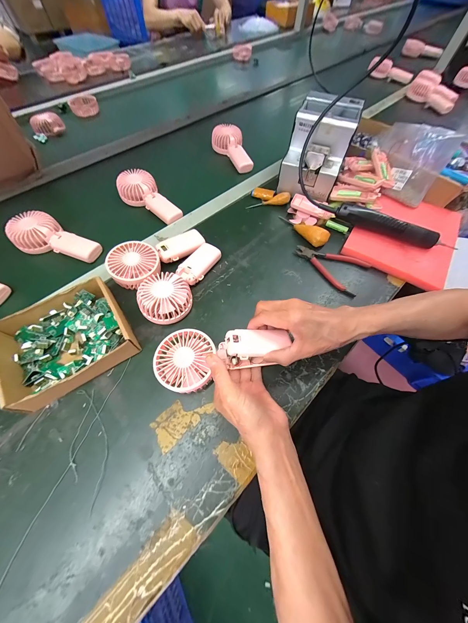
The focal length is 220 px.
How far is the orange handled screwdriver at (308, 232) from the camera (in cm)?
49.3
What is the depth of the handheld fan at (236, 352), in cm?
31.9
